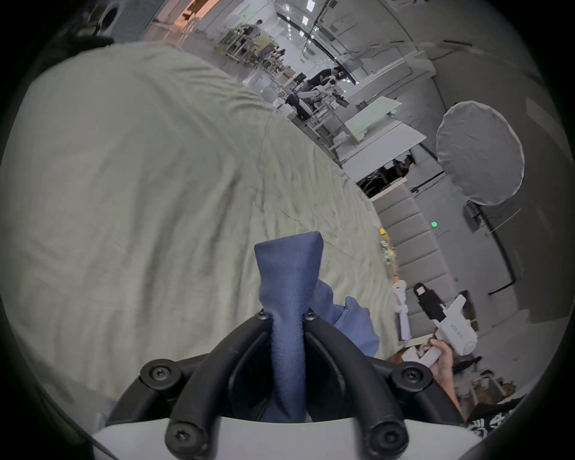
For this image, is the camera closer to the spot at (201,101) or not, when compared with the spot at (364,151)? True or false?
True

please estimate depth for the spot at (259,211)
13.2 inches

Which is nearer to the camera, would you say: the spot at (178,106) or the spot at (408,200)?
The spot at (178,106)

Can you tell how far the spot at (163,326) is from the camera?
5.4 inches

